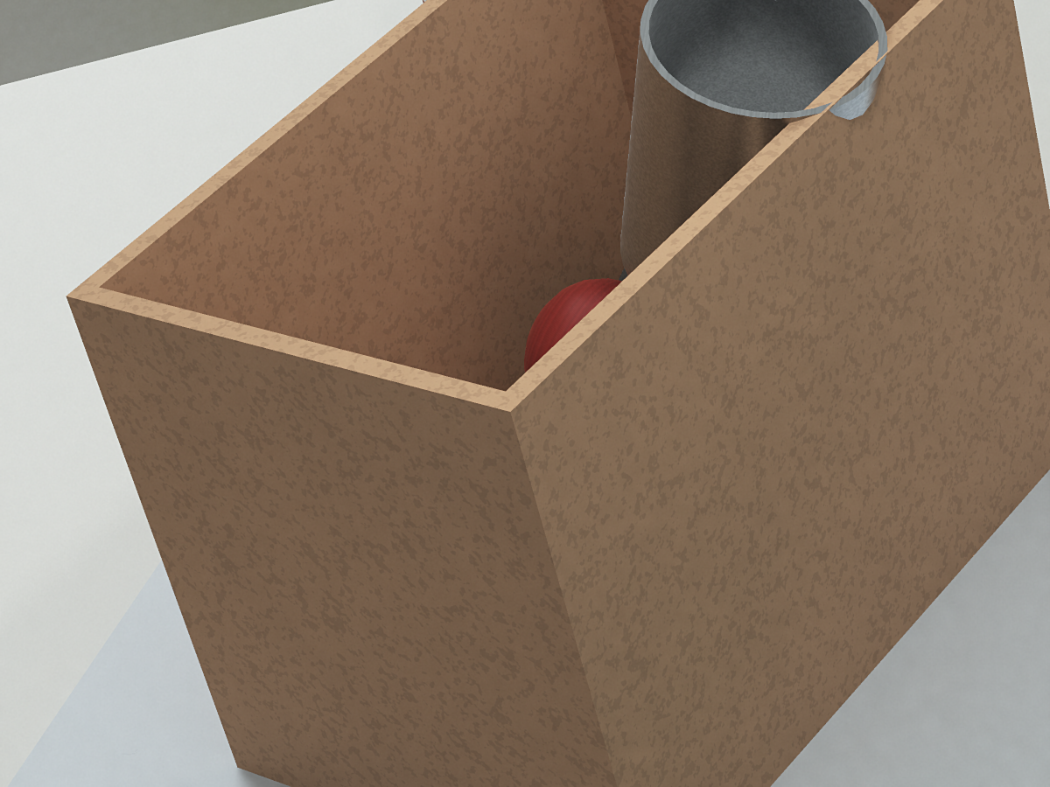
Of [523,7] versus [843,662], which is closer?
[843,662]

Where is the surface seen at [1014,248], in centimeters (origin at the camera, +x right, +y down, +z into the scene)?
(18.4, -5.4, 132.4)

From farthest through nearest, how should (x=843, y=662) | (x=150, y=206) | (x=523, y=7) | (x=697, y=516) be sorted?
(x=150, y=206), (x=523, y=7), (x=843, y=662), (x=697, y=516)

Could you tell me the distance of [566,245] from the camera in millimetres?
1426

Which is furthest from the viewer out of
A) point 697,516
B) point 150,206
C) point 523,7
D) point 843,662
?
point 150,206

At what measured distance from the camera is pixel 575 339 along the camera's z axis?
44.37 inches

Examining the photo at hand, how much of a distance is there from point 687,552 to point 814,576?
8.3cm

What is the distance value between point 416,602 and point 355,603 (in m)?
0.033

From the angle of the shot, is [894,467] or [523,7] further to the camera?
[523,7]

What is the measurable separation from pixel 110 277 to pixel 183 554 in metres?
0.113

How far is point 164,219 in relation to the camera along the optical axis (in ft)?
4.101

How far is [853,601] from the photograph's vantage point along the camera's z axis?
1.285m

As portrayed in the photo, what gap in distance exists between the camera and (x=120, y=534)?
1.493m

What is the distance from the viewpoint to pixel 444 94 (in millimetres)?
1347

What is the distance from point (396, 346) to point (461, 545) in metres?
0.206

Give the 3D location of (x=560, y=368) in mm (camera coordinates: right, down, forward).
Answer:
(11, -8, 1118)

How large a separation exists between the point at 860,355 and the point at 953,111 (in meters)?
0.096

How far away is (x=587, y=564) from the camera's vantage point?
1.151 m

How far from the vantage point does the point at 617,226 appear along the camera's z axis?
57.10 inches

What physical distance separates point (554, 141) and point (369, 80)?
118 millimetres

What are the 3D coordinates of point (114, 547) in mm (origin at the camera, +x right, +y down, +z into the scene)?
(-173, 65, 1486)

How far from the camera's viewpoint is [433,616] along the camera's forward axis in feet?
3.930
